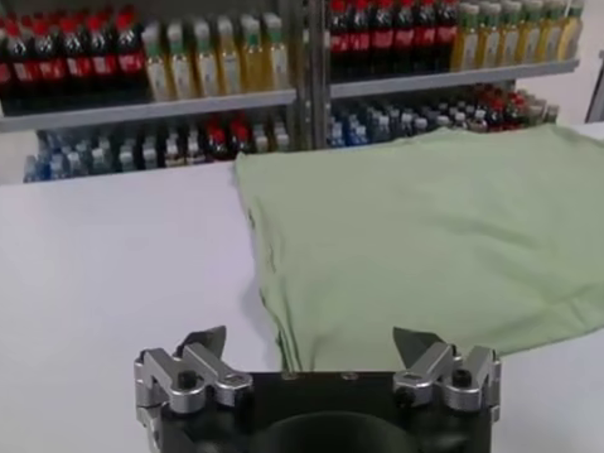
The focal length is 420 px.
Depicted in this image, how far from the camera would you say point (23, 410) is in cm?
28.2

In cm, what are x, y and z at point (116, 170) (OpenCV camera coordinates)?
(-60.6, -18.1, 133.4)

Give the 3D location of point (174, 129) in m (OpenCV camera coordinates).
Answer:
(-0.451, -0.342, 1.455)

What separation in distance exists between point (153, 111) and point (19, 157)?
2.551 ft

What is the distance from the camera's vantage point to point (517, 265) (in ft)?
1.33

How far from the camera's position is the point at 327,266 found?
0.41 metres

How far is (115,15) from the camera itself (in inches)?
49.35

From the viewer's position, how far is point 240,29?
4.035 ft

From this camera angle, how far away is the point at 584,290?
362mm

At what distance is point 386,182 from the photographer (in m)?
0.57

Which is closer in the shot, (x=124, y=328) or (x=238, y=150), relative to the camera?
(x=124, y=328)

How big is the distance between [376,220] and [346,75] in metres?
0.96

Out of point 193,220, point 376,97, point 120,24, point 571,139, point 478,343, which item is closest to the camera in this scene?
point 478,343

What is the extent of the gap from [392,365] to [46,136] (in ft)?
5.15

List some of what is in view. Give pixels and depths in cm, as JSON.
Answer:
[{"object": "shirt", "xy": [448, 221], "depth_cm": 47.8}]

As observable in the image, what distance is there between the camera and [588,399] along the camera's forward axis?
28.1 cm

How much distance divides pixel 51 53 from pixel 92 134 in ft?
1.15

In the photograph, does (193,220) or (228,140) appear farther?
(228,140)
